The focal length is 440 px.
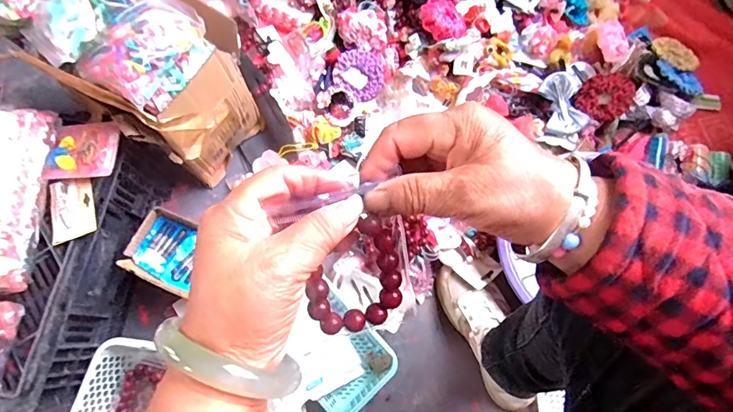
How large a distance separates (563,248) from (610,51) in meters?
0.77

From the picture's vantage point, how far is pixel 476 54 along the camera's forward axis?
2.729 ft

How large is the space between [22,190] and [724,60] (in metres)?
1.22

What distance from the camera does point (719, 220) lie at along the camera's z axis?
0.723 ft

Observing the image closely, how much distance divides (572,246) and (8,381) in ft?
2.09

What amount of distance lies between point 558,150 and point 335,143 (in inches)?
16.24

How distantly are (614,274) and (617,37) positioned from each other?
0.80 metres

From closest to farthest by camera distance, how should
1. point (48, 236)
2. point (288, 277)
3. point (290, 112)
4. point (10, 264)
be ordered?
1. point (288, 277)
2. point (10, 264)
3. point (48, 236)
4. point (290, 112)

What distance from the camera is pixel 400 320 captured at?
708 mm

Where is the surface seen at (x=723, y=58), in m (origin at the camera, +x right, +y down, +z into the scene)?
(0.717, -0.297, 0.883)

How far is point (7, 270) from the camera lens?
512 millimetres

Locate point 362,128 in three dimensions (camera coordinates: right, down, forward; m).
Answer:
(-0.008, -0.143, 0.811)

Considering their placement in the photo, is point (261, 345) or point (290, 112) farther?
point (290, 112)

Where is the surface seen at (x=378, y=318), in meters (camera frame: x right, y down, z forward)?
(0.008, 0.073, 0.284)

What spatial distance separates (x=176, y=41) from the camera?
55.8 centimetres

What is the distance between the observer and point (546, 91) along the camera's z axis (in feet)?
2.62

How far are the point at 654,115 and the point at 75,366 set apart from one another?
3.334 ft

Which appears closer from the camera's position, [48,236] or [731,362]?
[731,362]

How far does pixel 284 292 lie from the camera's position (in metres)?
0.20

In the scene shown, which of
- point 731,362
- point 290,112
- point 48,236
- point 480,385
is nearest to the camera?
point 731,362

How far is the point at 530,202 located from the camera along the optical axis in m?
0.22

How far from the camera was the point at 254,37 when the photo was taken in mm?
873
